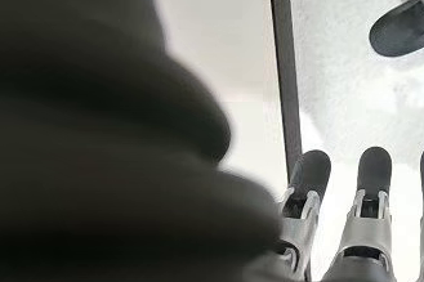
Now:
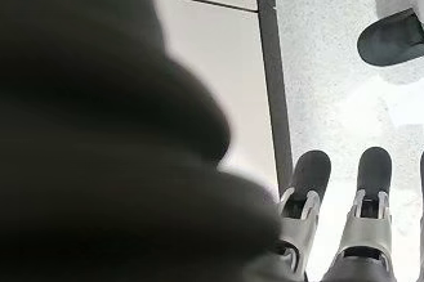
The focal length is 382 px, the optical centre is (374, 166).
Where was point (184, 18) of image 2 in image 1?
out of view
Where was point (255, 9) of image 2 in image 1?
out of view
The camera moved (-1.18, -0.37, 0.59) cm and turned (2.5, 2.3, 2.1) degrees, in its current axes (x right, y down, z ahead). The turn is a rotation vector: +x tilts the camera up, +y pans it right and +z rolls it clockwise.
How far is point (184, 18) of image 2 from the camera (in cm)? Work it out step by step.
Match in image 1: out of view, so can't triangulate
Estimated depth ≈ 37.3 cm
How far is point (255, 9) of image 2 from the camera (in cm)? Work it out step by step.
Match in image 1: out of view, so can't triangulate
Estimated depth ≈ 49.2 cm
